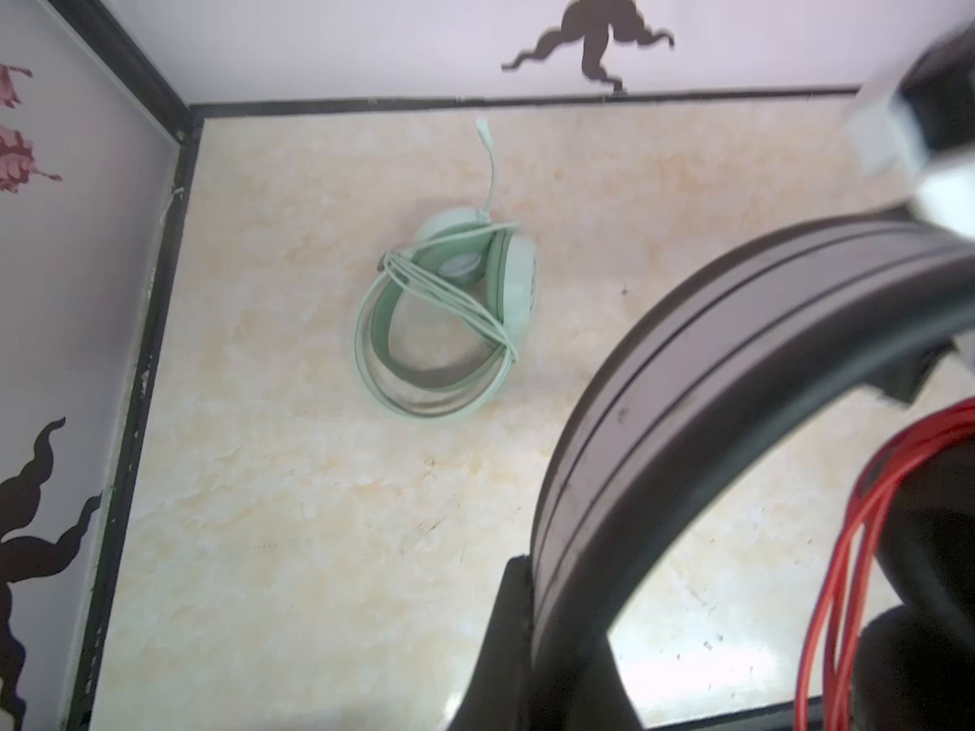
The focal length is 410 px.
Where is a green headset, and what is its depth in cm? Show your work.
Position in the image: (465, 250)
Opposite edges: (410, 246), (528, 327)
Size in pixels = √((528 - 410)² + (327 - 246)²) = 143 px
Physical size ≈ 14.3 cm
Depth = focal length · physical size / size in pixels = 410 · 14.3 / 143 = 41.0 cm
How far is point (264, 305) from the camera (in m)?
0.474
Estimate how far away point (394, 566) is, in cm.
39.9
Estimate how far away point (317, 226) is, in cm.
51.2
